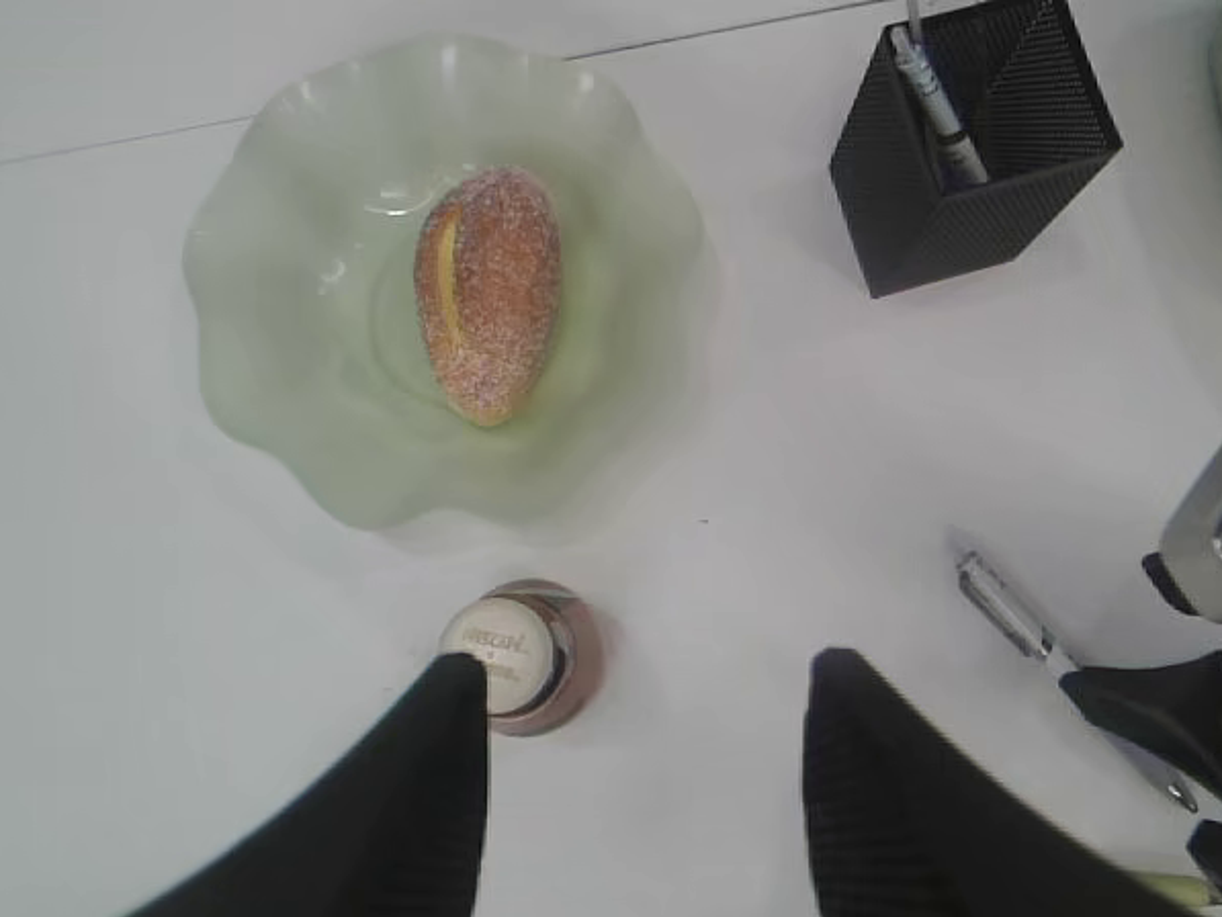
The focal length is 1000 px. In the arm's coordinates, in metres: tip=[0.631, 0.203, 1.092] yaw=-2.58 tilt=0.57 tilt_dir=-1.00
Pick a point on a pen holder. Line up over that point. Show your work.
Pen holder: at (1010, 62)
Spot straight below the gripper: (638, 682)
Error right in the picture ~ 0.158 m
Error up in the picture ~ 0.262 m
Picture right, in the arm's axes = (cos(yaw), sin(yaw)) = (cos(-2.58), sin(-2.58)) = (-0.846, -0.533)
Picture up, in the arm's axes = (-sin(yaw), cos(yaw)) = (0.533, -0.846)
Move = error right * picture right + error up * picture up = 0.158 * (-0.846, -0.533) + 0.262 * (0.533, -0.846) = (0.006, -0.306) m
Goal = tip + move = (0.631, 0.203) + (0.006, -0.306) = (0.637, -0.103) m
Distance to move = sqrt(0.006**2 + (-0.306)**2) = 0.306 m
Lined up before moving (within 0.02 m)? 0.306 >= 0.02, so no
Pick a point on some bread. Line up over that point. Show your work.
Bread: at (488, 271)
Spot straight below the gripper: (638, 682)
Error right in the picture ~ -0.062 m
Error up in the picture ~ 0.166 m
Picture right, in the arm's axes = (cos(yaw), sin(yaw)) = (cos(-2.58), sin(-2.58)) = (-0.846, -0.533)
Picture up, in the arm's axes = (-sin(yaw), cos(yaw)) = (0.533, -0.846)
Move = error right * picture right + error up * picture up = -0.062 * (-0.846, -0.533) + 0.166 * (0.533, -0.846) = (0.141, -0.107) m
Goal = tip + move = (0.631, 0.203) + (0.141, -0.107) = (0.772, 0.096) m
Distance to move = sqrt(0.141**2 + (-0.107)**2) = 0.177 m
Lined up before moving (within 0.02 m)? 0.177 >= 0.02, so no
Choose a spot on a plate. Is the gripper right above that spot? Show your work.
Plate: at (301, 244)
Spot straight below the gripper: (638, 682)
Error right in the picture ~ -0.155 m
Error up in the picture ~ 0.195 m
Picture right, in the arm's axes = (cos(yaw), sin(yaw)) = (cos(-2.58), sin(-2.58)) = (-0.846, -0.533)
Picture up, in the arm's axes = (-sin(yaw), cos(yaw)) = (0.533, -0.846)
Move = error right * picture right + error up * picture up = -0.155 * (-0.846, -0.533) + 0.195 * (0.533, -0.846) = (0.235, -0.082) m
Goal = tip + move = (0.631, 0.203) + (0.235, -0.082) = (0.866, 0.121) m
Distance to move = sqrt(0.235**2 + (-0.082)**2) = 0.249 m
Lined up (within 0.02 m)? 0.249 >= 0.02, so no
